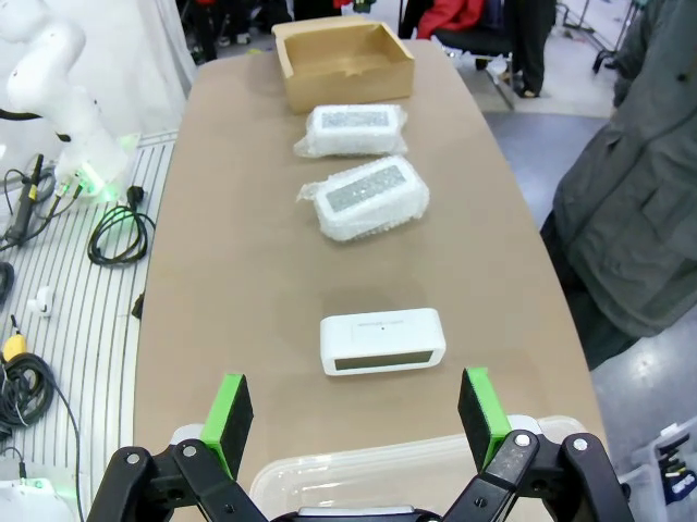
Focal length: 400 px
The unwrapped white clock seen at (382,340) and the open cardboard box seen at (342,62) are 67.4 centimeters apart.
The length of the unwrapped white clock seen at (382,340) is about 13.1 centimeters.
The camera sees the open cardboard box seen at (342,62) at a depth of 81.0 centimeters.
The unwrapped white clock seen at (382,340) appears at a camera distance of 41.1 centimeters.
